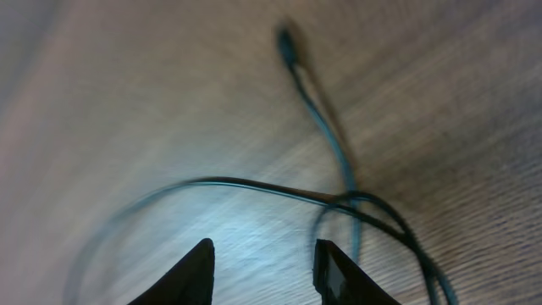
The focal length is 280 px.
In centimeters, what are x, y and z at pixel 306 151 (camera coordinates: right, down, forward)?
(1.9, 0.0, 13.8)

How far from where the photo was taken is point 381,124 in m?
0.12

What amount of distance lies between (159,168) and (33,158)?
0.18 metres

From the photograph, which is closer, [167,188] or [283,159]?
[283,159]

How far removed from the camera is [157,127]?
188 millimetres

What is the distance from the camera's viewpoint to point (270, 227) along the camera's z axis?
0.15m

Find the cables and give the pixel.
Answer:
[253,185]

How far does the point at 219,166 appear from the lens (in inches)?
6.43

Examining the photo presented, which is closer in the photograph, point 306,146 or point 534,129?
point 534,129

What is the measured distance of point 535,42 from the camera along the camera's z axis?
98mm

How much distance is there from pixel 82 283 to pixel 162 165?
14.0cm

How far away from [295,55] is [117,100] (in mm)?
147

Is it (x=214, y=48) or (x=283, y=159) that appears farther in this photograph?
(x=214, y=48)

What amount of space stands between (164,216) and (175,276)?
12.9 cm

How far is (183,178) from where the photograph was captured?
177mm

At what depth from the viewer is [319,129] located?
0.442 feet

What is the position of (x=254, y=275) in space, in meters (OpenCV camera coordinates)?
(-0.008, 0.069, 0.152)

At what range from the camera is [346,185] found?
5.06 inches
